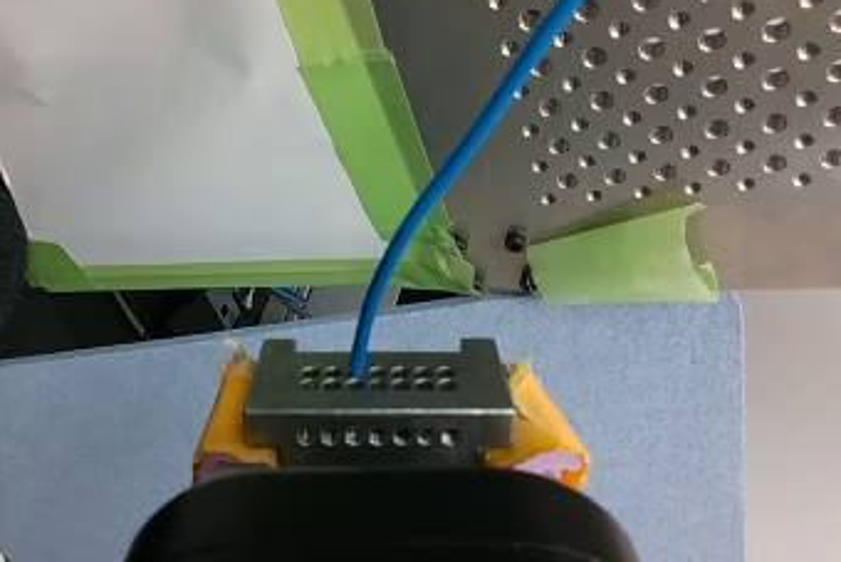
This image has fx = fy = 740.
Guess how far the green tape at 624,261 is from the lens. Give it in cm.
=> Estimated at 34.5 cm.
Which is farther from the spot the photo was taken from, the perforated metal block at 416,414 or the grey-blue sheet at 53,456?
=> The grey-blue sheet sits farther back.
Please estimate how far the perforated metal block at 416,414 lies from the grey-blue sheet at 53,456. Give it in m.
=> Best guess: 0.533 m.
